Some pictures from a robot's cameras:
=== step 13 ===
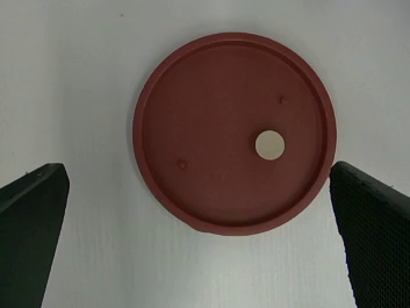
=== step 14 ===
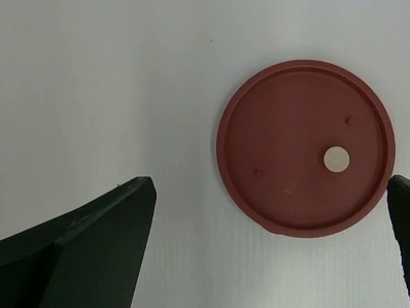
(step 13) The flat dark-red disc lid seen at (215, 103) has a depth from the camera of 33 centimeters.
